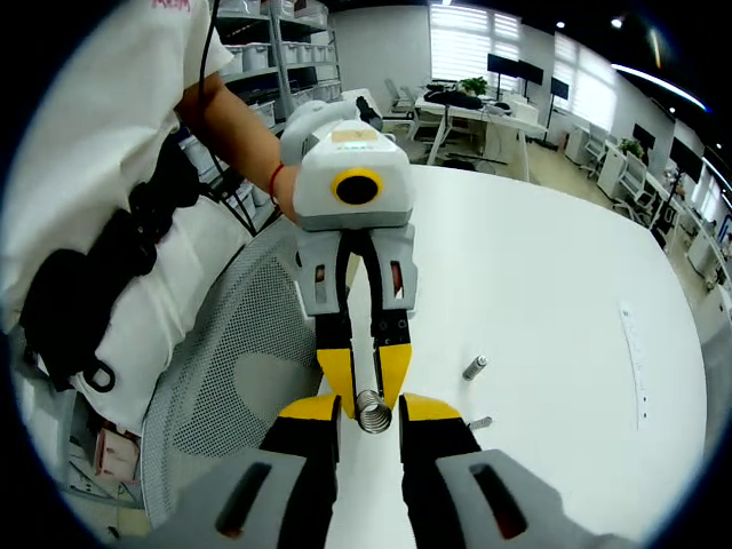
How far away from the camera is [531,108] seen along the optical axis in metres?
1.380

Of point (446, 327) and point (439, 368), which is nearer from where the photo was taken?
point (439, 368)

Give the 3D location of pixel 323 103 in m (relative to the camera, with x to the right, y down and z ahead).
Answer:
(-0.031, -0.117, 0.122)

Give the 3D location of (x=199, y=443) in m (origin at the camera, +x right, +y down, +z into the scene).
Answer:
(-0.182, 0.170, 0.162)

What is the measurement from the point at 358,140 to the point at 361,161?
0.016 metres

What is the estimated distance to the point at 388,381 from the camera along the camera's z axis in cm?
13.8

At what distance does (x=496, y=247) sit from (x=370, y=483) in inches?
18.15

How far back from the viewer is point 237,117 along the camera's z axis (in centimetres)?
20.8

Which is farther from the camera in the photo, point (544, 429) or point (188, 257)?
point (544, 429)

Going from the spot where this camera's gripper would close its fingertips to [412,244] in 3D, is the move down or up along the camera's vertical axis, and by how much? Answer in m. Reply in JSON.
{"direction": "up", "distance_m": 0.089}

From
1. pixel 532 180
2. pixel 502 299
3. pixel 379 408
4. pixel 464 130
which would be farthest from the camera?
pixel 464 130

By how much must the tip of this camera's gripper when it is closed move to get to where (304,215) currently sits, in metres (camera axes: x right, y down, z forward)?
(-0.046, -0.105, 0.019)

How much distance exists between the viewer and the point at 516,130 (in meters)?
1.946

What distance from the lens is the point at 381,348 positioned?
0.469ft

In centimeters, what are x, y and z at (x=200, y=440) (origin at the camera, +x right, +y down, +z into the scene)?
(-18.2, 16.8, 16.5)

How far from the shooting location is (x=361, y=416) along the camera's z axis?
12.2 cm

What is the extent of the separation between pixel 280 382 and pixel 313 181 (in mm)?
289

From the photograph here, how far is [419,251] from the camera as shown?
17.45 inches

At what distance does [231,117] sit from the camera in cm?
20.6

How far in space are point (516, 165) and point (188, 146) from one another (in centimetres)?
324.2

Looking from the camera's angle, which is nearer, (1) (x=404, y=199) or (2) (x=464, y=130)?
(1) (x=404, y=199)

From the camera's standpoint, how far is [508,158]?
225.8cm

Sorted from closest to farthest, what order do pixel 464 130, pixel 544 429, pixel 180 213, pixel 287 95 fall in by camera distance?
pixel 180 213 < pixel 544 429 < pixel 287 95 < pixel 464 130

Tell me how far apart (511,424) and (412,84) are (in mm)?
4677

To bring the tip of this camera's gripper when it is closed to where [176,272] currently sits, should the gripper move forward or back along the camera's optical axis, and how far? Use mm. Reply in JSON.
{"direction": "forward", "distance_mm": 25}

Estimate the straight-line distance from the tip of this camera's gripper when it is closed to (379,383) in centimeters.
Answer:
1.8

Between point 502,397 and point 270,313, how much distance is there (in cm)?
33.8
